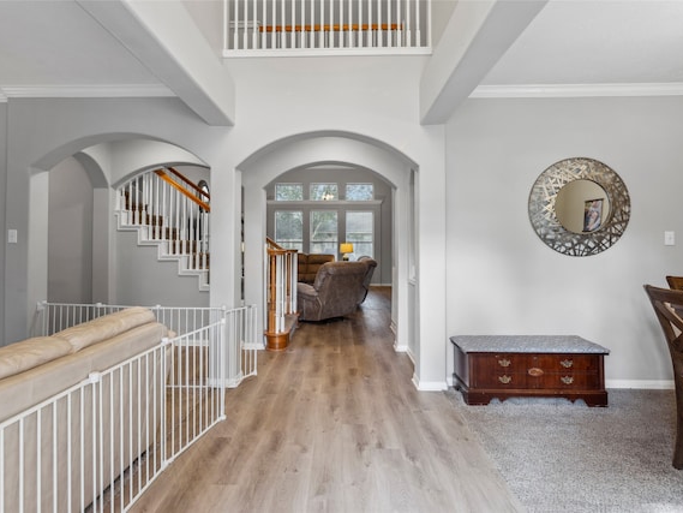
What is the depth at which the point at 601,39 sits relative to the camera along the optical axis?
8.86 ft

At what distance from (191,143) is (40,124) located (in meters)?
1.41

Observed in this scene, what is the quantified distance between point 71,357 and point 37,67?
110 inches

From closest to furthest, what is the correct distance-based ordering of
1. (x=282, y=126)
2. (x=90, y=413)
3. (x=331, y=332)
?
1. (x=90, y=413)
2. (x=282, y=126)
3. (x=331, y=332)

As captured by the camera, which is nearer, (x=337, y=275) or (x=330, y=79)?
(x=330, y=79)

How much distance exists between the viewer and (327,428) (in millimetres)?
2520

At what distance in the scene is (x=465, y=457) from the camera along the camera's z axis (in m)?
2.20

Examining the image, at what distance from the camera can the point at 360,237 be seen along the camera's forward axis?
11.4m

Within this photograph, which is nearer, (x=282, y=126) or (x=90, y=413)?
(x=90, y=413)

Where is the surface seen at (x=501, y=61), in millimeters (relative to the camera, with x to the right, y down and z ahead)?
(1257, -1534, 2998)

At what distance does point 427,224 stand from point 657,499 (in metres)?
2.21

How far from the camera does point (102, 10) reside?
5.62 feet

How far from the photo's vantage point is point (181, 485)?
1872 mm

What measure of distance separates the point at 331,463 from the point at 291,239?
9.53 meters

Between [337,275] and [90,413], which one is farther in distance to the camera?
[337,275]

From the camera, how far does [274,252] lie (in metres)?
4.62

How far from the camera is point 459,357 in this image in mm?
3206

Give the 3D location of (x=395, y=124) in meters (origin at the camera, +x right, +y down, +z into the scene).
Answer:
(0.47, -1.15, 3.29)

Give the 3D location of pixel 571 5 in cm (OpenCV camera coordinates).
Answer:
(141, -154, 234)

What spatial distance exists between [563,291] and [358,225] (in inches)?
325

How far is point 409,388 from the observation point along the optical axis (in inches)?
130

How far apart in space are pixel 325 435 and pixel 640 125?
3733 mm

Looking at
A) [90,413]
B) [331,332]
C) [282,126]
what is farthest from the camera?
[331,332]
